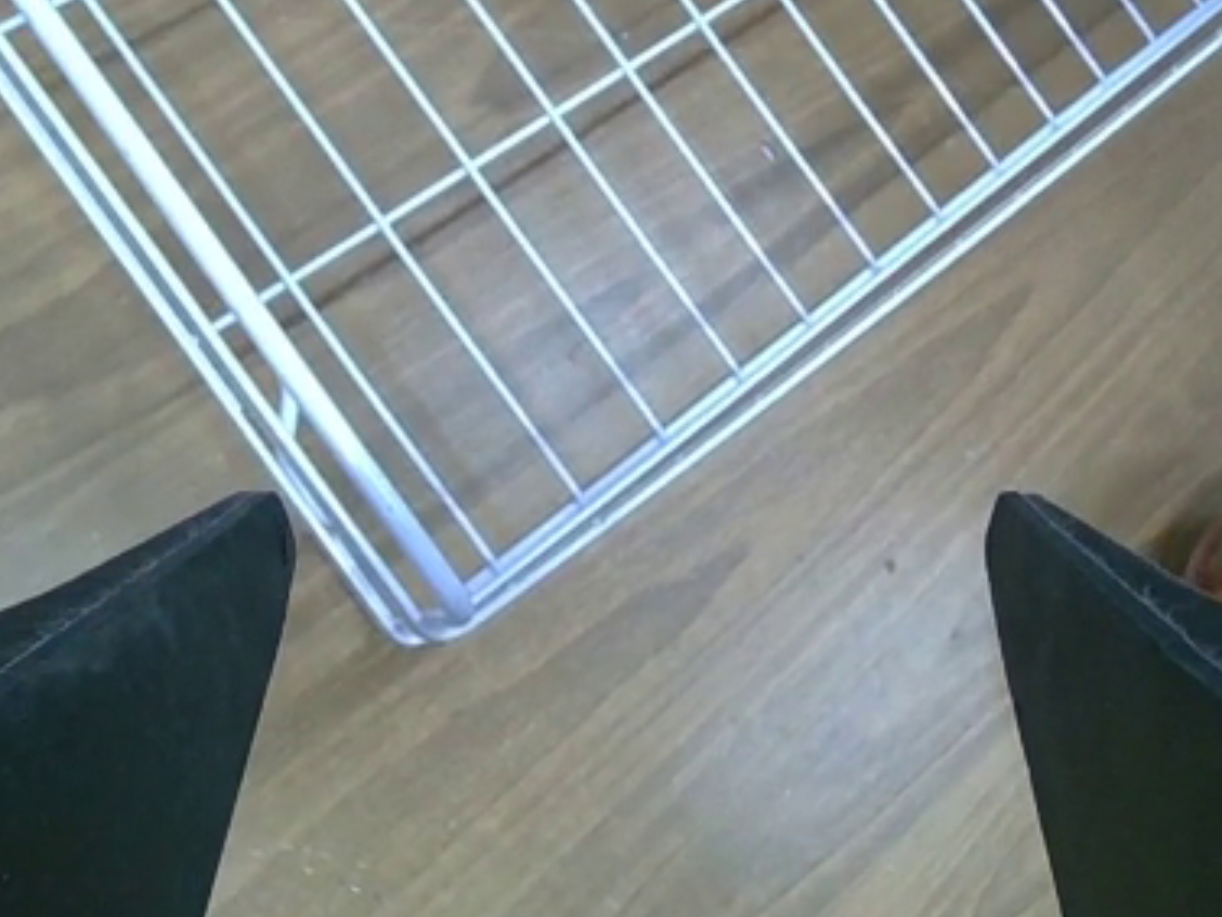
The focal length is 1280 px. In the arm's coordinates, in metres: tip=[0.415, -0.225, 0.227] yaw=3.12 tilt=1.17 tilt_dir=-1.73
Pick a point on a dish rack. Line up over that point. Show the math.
Dish rack: at (508, 128)
Where the gripper would land: (422, 631)
Error right in the picture ~ 0.016 m
Error up in the picture ~ 0.144 m
Picture right, in the arm's axes = (cos(yaw), sin(yaw)) = (cos(3.12), sin(3.12)) = (-1.000, 0.022)
Picture up, in the arm's axes = (-sin(yaw), cos(yaw)) = (-0.022, -1.000)
Move = error right * picture right + error up * picture up = 0.016 * (-1.000, 0.022) + 0.144 * (-0.022, -1.000) = (-0.019, -0.144) m
Goal = tip + move = (0.415, -0.225) + (-0.019, -0.144) = (0.396, -0.369) m
Distance to move = sqrt((-0.019)**2 + (-0.144)**2) = 0.145 m
Already lined up (within 0.02 m)? 0.145 >= 0.02, so no
